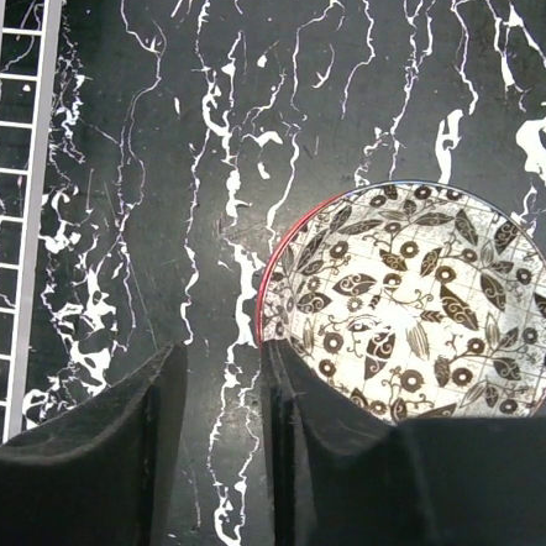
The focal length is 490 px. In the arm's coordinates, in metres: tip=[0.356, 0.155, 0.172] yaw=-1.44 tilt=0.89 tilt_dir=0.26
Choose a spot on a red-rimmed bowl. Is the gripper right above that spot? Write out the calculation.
Red-rimmed bowl: at (416, 300)
Where the gripper would land: (269, 320)
Offset right in the image ≈ 0.079 m
Offset up in the image ≈ 0.014 m
Image right, in the arm's axes = (cos(yaw), sin(yaw)) = (cos(-1.44), sin(-1.44)) = (0.130, -0.991)
Image up, in the arm's axes = (-sin(yaw), cos(yaw)) = (0.991, 0.130)
Move = offset right * image right + offset up * image up = 0.079 * (0.130, -0.991) + 0.014 * (0.991, 0.130) = (0.024, -0.076) m
Target = tip + move = (0.356, 0.155) + (0.024, -0.076) = (0.380, 0.079) m
Length of the move = sqrt(0.024^2 + (-0.076)^2) = 0.080 m
Lined up (within 0.02 m)? 0.080 >= 0.02, so no
